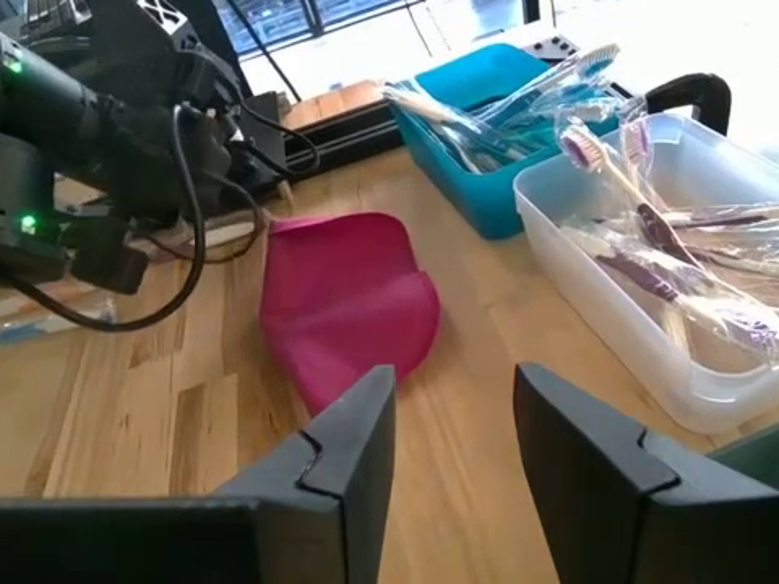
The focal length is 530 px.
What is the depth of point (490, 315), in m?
0.352
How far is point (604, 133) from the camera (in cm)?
36.2
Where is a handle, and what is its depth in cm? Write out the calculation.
Location: (700, 90)
Edge pixels: (657, 86), (729, 108)
Apparent size = sqrt((729 - 657)^2 + (108 - 86)^2) = 75 px
Physical size ≈ 6.4 cm
Distance from the camera = focal length * physical size / apparent size = 530 * 6.4 / 75 = 45.2 cm
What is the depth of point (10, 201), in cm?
26.7
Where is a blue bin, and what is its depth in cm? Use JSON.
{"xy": [476, 80], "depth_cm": 50.1}
